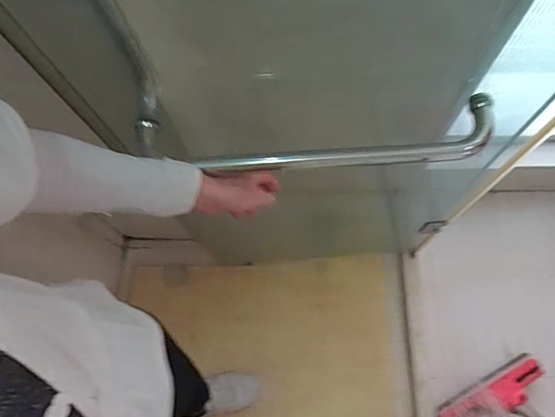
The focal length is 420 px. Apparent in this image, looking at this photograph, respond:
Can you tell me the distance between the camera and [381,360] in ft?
3.79

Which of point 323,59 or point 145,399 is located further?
point 323,59

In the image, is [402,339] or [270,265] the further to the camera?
[270,265]

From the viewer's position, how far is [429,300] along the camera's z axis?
126.6 centimetres

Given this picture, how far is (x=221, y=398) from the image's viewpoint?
1.13 m

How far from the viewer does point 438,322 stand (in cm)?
123.8

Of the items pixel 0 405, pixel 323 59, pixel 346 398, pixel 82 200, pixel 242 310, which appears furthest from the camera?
pixel 242 310

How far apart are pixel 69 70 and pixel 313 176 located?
0.89m

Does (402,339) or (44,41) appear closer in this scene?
(44,41)

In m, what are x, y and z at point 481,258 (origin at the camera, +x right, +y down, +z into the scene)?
(0.622, 0.153, 1.245)

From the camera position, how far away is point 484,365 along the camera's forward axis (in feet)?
3.71

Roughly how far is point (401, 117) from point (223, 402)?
2.771ft

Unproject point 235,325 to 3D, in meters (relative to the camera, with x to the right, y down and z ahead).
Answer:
(-0.117, 0.333, 1.232)

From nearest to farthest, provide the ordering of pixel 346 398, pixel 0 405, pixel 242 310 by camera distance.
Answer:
pixel 0 405 < pixel 346 398 < pixel 242 310

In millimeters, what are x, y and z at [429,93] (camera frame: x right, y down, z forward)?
(311, -235, 828)

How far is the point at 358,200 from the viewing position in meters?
1.25

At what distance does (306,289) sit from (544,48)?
849mm

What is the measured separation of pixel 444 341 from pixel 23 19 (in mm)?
1225

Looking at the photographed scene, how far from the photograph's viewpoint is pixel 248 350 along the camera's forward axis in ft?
3.95

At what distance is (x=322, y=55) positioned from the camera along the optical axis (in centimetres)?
76.8

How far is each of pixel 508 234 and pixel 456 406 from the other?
1.704 feet

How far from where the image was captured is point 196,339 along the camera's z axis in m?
1.22

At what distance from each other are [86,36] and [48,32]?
28 mm
